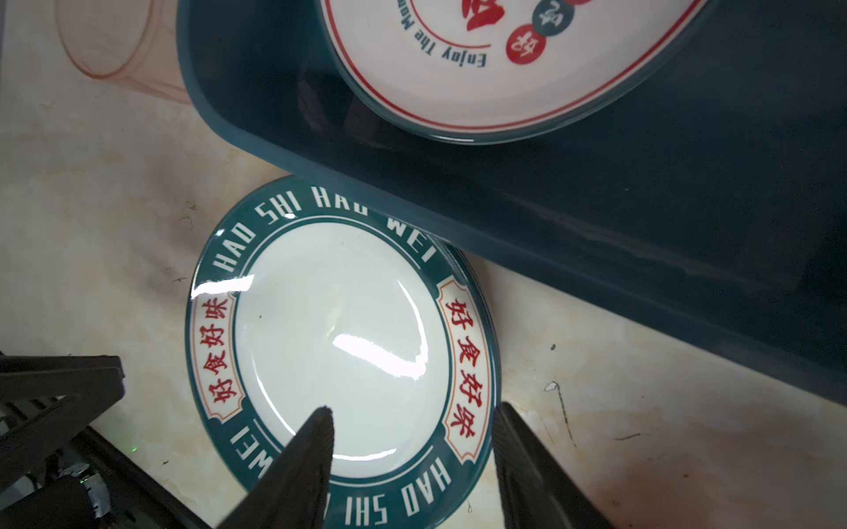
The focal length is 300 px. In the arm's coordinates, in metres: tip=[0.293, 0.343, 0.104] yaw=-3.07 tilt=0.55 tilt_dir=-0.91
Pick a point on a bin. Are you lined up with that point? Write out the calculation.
Bin: pixel (596, 230)
Where the gripper would land: (450, 350)
Error right in the picture ≈ 0.071 m
Error up in the picture ≈ 0.059 m
Picture right, in the arm's axes = (cos(yaw), sin(yaw)) = (cos(-3.07), sin(-3.07)) = (-0.997, -0.072)
Picture up, in the arm's axes = (-sin(yaw), cos(yaw)) = (0.072, -0.997)
Move = error right * picture right + error up * picture up = 0.071 * (-0.997, -0.072) + 0.059 * (0.072, -0.997) = (-0.067, -0.064) m
Target = tip + move = (0.293, 0.343) + (-0.067, -0.064) = (0.226, 0.279) m
Distance to move = sqrt((-0.067)^2 + (-0.064)^2) = 0.093 m
Lined up (within 0.02 m)? 0.093 >= 0.02, so no
